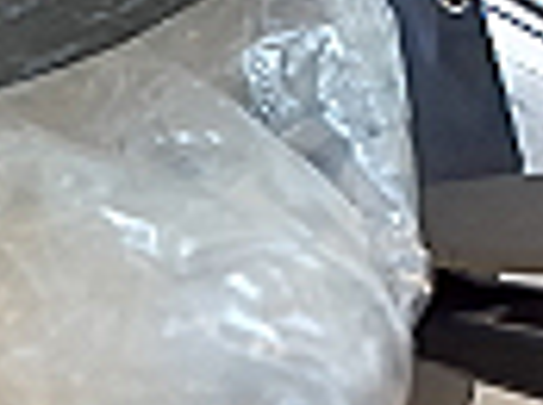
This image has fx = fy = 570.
A straight line from the surface at x=452, y=109 to the surface at x=464, y=84 would be 0.033 meters long.
Going straight from the surface at x=421, y=40 to the surface at x=440, y=28 covers 0.029 meters.
The distance between the lens and the surface at x=440, y=28 is 0.597 meters.
